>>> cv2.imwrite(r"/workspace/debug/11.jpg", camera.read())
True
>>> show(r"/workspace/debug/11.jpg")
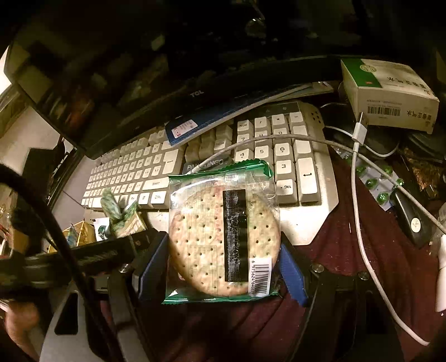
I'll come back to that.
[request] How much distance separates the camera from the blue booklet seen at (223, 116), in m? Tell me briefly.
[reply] Approximately 0.151 m.
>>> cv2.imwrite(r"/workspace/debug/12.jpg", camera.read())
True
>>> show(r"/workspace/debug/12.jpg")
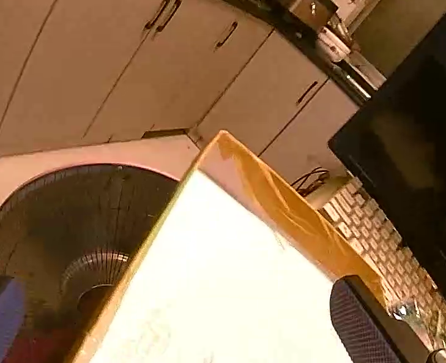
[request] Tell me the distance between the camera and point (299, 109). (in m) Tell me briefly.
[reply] Somewhere near 1.604 m.
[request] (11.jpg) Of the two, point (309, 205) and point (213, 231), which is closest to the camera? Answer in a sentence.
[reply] Point (213, 231) is the nearer one.
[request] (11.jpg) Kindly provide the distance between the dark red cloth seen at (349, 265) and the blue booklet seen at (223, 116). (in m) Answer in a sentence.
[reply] The distance is about 0.161 m.
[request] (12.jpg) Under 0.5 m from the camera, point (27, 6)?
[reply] no
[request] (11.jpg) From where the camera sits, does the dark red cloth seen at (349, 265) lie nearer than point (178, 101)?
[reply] yes
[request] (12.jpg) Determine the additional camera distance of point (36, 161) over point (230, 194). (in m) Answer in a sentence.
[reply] That's about 0.792 m.
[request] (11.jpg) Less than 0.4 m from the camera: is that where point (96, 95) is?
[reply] yes
